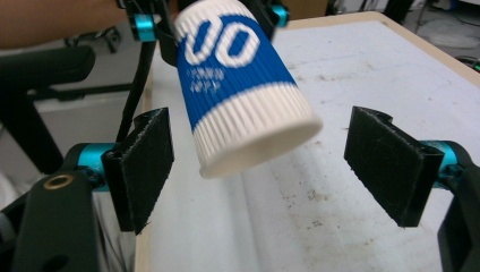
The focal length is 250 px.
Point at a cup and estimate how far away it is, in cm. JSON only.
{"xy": [254, 119], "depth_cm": 10.8}
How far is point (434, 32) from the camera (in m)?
2.014
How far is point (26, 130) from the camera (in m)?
0.419
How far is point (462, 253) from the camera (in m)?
0.060
